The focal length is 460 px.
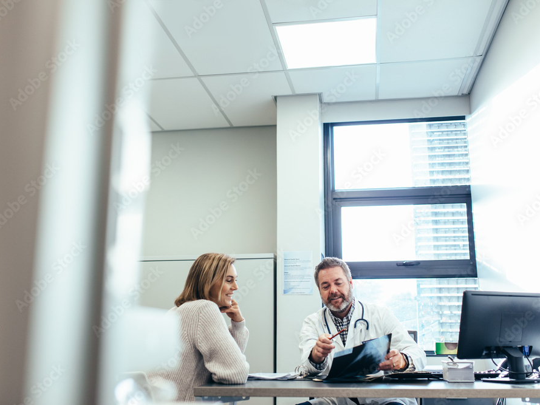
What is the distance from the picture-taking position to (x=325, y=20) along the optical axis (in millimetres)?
2760

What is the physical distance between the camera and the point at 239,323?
2.07m

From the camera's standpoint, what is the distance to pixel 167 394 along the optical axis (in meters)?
0.49

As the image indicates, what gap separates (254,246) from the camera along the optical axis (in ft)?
12.7

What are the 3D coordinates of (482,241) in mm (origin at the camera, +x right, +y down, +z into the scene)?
(1513, 281, 3220)

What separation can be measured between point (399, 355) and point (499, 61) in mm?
1967

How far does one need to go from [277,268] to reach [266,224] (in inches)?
21.7

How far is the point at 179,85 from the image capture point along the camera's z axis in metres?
3.44

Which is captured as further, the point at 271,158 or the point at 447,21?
the point at 271,158

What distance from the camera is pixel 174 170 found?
163 inches

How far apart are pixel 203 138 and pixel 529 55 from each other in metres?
2.69

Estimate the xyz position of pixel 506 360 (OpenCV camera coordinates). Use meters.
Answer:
(0.98, 0.66, 1.88)

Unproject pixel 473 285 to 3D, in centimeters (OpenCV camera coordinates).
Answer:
(155, 63, 345)

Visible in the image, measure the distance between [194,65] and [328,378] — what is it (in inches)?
90.8

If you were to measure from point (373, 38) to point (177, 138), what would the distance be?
205 centimetres

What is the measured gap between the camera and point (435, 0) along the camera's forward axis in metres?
2.58

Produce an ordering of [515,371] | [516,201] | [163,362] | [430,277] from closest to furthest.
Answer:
1. [163,362]
2. [515,371]
3. [516,201]
4. [430,277]

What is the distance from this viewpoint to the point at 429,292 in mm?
3501

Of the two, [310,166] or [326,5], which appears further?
[310,166]

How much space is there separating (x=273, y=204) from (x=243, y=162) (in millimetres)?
479

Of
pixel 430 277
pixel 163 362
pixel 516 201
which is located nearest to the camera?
pixel 163 362

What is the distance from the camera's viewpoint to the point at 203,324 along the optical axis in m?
1.70

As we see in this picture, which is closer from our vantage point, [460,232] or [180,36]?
[180,36]
